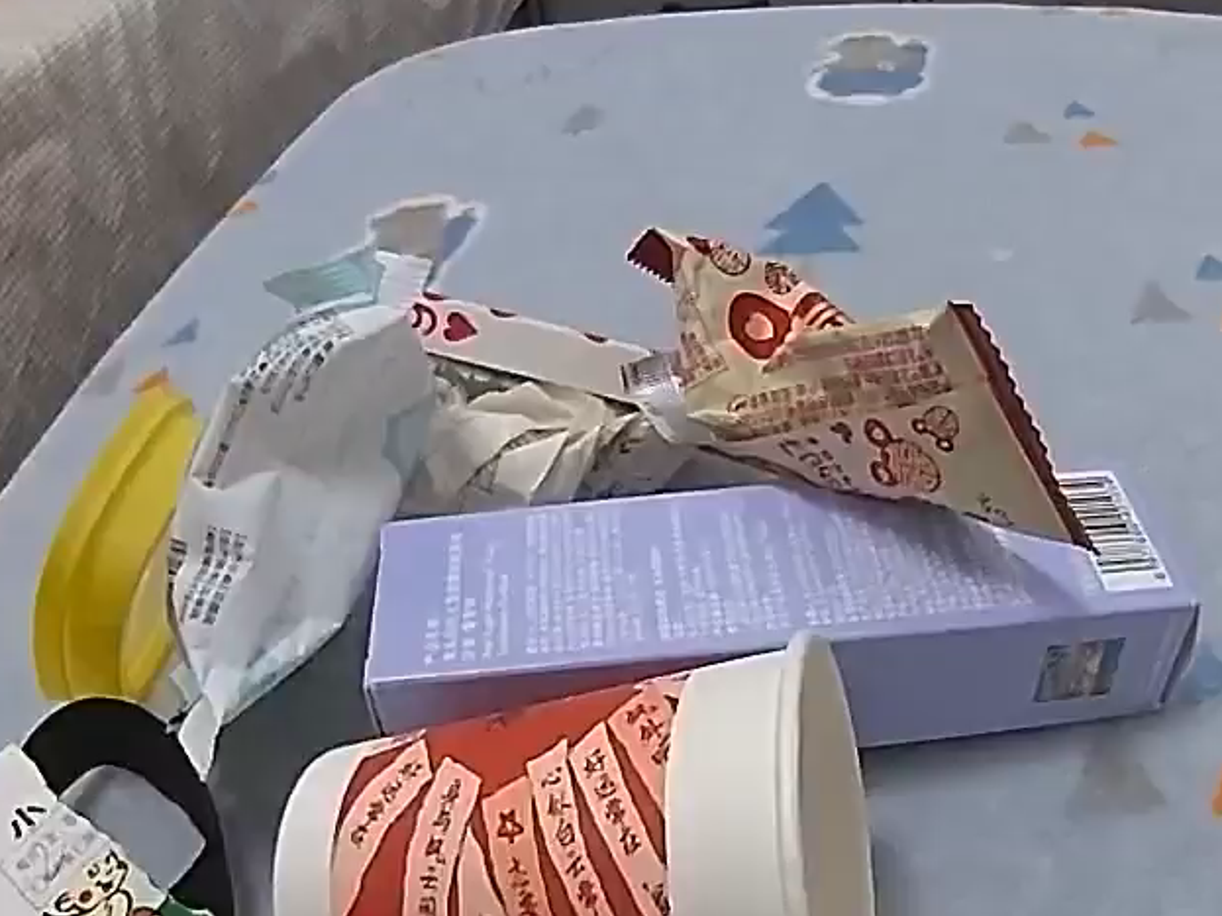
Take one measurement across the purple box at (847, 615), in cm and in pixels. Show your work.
Actual size ≈ 15.0 cm
Edge pixels: (369, 632), (1196, 603)
Size in pixels = √((1196 - 369)² + (632 - 603)²) = 828 px
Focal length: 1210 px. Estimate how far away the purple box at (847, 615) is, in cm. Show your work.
Depth = focal length × actual size / size in pixels = 1210 × 15.0 / 828 = 21.9 cm
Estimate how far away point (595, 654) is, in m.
0.203
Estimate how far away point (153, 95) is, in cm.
71.6
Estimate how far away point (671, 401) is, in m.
0.271
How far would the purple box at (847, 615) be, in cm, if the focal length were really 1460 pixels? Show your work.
Depth = focal length × actual size / size in pixels = 1460 × 15.0 / 828 = 26.4 cm
